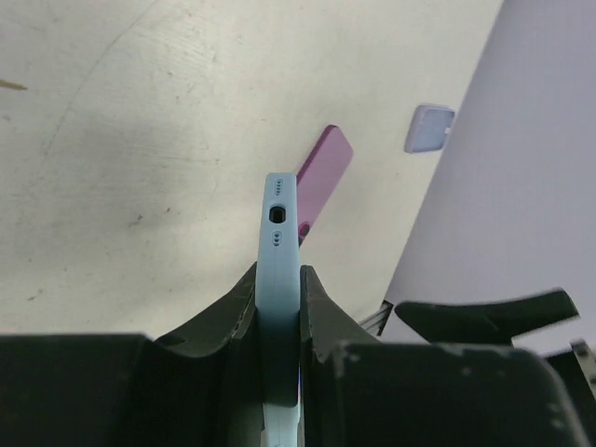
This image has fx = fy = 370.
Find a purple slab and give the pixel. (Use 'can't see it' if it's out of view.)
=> (322,178)
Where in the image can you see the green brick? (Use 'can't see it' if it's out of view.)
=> can't see it
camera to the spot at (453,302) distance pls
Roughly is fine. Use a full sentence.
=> Along the camera's viewing axis, the spot at (453,302) is 80cm out.
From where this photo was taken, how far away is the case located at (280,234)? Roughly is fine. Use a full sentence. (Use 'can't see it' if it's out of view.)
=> The z-distance from the camera to the case located at (280,234) is 12cm.
